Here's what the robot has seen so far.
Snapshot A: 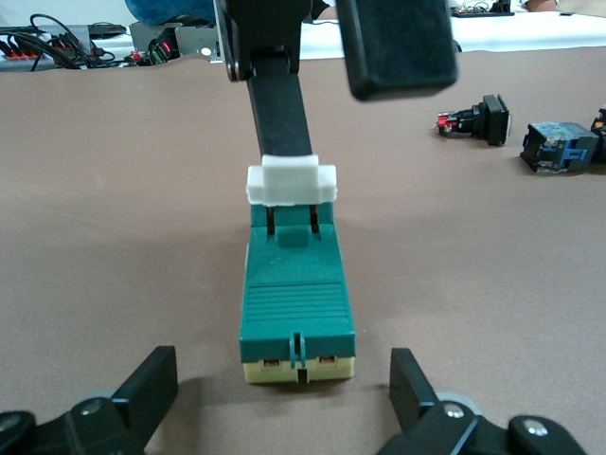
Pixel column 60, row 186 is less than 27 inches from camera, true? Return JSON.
{"value": true}
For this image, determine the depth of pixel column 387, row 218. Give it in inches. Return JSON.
{"value_in": 9.6}
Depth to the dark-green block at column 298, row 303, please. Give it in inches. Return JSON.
{"value_in": 5.7}
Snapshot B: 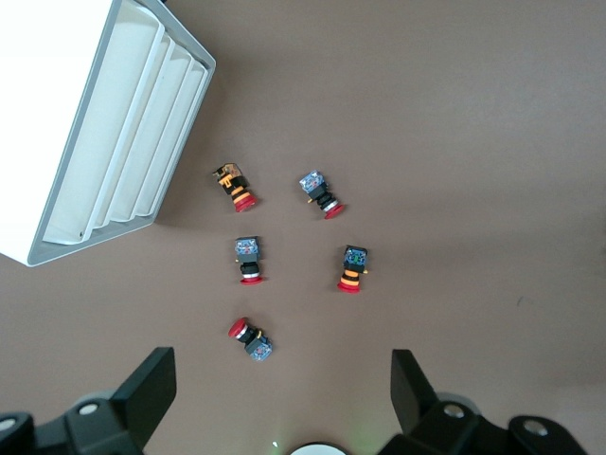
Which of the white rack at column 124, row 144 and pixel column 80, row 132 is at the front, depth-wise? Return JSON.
{"value": "pixel column 80, row 132"}
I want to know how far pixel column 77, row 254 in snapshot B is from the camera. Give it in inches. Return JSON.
{"value_in": 25.0}
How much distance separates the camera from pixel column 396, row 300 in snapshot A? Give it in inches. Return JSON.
{"value_in": 7.3}
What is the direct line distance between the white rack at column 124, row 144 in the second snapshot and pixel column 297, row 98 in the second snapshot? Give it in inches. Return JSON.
{"value_in": 10.9}
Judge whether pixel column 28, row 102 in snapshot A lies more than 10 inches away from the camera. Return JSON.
{"value": true}
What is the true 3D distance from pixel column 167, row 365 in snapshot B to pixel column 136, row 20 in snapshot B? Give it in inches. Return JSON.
{"value_in": 13.3}
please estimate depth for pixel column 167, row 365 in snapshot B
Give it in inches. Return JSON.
{"value_in": 5.7}
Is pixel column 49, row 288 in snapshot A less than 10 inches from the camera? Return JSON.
{"value": true}
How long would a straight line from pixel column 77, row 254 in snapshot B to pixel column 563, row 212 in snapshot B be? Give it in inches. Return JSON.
{"value_in": 32.8}
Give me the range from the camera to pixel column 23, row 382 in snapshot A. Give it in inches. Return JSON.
{"value_in": 5.9}
